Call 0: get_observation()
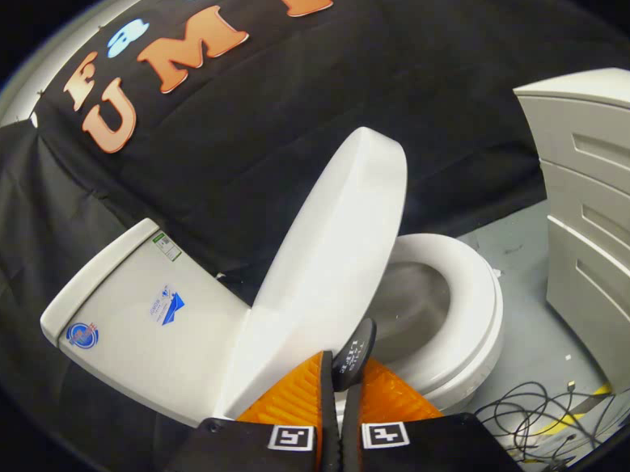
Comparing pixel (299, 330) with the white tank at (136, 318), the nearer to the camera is pixel (299, 330).
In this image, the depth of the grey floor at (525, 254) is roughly 0.654 m.
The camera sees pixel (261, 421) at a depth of 0.072 m.
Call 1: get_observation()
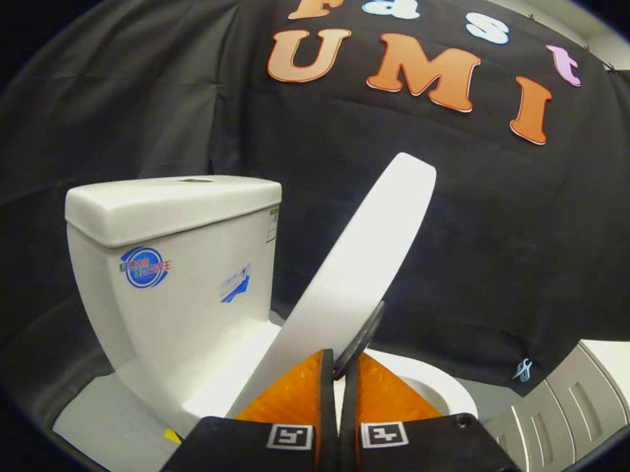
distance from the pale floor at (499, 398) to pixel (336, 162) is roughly 1.385 m
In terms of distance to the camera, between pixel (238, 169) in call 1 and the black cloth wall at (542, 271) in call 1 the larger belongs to pixel (238, 169) in call 1.
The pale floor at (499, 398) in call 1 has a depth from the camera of 0.743 m.
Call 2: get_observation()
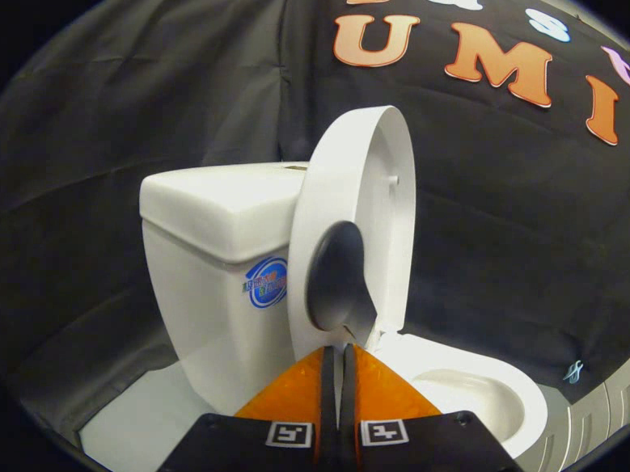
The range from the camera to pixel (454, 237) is 0.880 m.
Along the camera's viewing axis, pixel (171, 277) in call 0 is 0.496 m out.
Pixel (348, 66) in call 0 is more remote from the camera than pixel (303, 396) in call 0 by 0.612 m.
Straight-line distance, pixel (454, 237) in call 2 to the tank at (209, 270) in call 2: 0.923 m.
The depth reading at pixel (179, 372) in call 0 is 0.364 m.
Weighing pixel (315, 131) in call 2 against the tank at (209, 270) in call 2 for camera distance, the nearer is the tank at (209, 270) in call 2.
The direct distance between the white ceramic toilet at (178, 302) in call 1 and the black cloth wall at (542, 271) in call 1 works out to 1.187 m.
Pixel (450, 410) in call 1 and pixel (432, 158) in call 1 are 0.880 m apart.
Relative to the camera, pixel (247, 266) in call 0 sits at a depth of 1.256 m.
